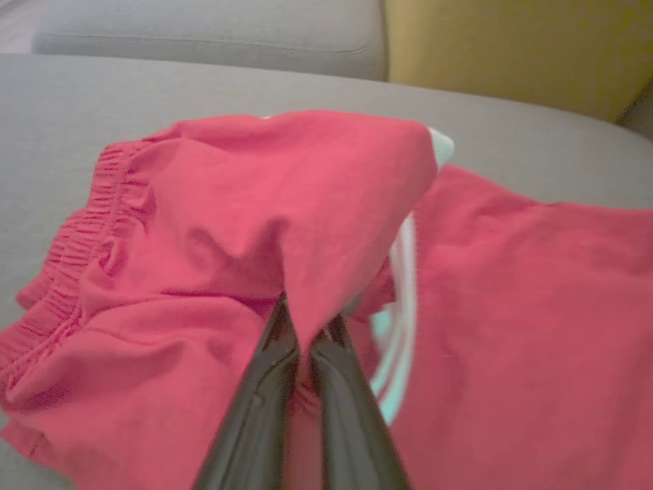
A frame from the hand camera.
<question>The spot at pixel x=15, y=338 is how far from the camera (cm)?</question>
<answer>12.1</answer>
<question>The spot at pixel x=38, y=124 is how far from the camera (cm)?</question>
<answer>25.4</answer>
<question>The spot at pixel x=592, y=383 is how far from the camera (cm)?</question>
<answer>14.7</answer>
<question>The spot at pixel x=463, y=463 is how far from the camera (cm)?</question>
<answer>12.5</answer>
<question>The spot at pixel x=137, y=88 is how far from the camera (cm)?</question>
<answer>30.4</answer>
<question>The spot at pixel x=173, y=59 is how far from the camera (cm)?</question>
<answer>47.5</answer>
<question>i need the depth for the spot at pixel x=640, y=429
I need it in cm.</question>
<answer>13.6</answer>
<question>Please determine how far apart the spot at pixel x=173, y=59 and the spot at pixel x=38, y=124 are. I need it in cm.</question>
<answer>27.6</answer>
